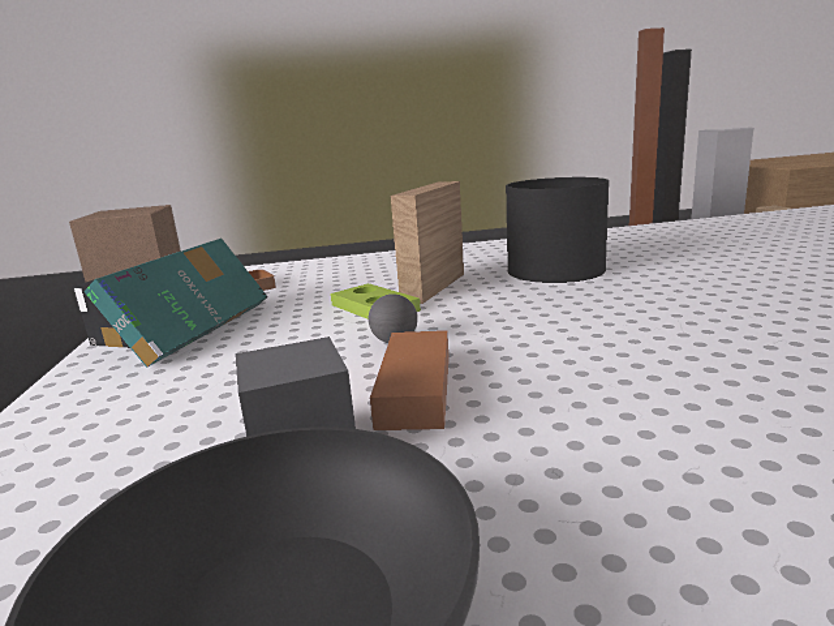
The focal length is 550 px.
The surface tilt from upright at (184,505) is 37 deg.
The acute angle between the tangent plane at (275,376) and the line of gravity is 90 deg.
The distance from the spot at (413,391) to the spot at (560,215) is 12.3 inches.
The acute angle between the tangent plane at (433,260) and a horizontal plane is 90 deg.
